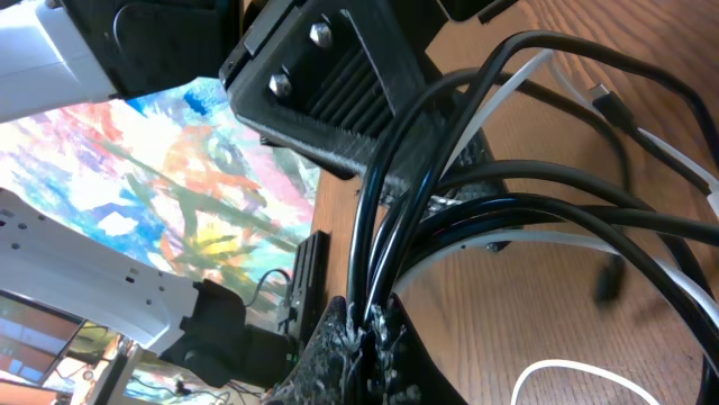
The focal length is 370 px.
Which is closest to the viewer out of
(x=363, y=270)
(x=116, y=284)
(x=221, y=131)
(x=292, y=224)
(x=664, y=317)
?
(x=363, y=270)

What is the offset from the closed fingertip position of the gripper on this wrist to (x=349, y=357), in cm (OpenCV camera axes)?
(-0.1, -0.5, -2.5)

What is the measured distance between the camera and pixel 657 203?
23.7cm

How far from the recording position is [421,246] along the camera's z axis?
106 millimetres

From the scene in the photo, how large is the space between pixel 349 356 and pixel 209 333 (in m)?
0.367

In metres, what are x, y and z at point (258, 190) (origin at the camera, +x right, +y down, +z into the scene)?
(-0.289, -0.031, 1.083)

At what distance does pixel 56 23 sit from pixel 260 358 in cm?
36.1

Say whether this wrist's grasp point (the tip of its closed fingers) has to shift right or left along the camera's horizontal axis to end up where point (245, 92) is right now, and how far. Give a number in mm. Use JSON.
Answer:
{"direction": "left", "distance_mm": 38}

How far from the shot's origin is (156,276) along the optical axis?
374 mm

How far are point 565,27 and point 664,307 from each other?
12.27 inches

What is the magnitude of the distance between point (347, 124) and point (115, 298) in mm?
328

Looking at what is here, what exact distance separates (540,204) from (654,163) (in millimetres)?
212

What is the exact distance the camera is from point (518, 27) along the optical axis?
46.1cm

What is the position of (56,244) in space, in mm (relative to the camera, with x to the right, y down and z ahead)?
(-262, 38, 315)

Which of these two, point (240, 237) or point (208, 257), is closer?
point (240, 237)

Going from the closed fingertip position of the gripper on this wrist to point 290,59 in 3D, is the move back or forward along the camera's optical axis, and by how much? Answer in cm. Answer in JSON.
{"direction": "forward", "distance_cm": 2.5}

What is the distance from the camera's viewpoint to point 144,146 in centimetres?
97.8

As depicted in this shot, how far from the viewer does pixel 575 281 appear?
25.4cm

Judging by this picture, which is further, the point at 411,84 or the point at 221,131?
the point at 221,131

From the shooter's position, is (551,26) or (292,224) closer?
(551,26)

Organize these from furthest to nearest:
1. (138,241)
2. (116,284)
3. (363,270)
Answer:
(138,241) > (116,284) > (363,270)

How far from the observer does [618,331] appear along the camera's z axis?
220 mm

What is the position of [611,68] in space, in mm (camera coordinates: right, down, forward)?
(225, -117, 318)

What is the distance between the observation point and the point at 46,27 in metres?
0.176

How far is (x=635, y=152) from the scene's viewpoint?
0.264m

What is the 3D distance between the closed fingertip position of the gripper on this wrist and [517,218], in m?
0.058

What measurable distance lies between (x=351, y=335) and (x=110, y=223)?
1440mm
